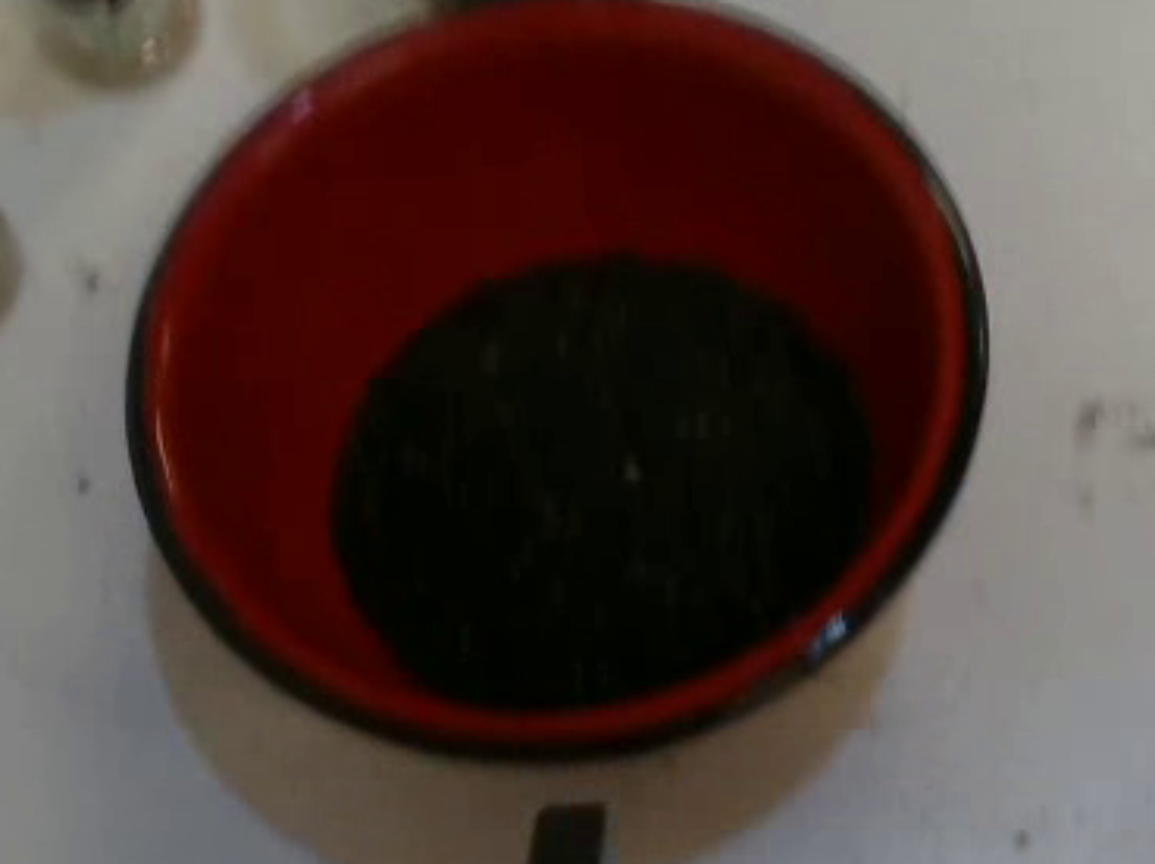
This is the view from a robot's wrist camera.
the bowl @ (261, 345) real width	15.4 cm.
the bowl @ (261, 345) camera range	37.3 cm.
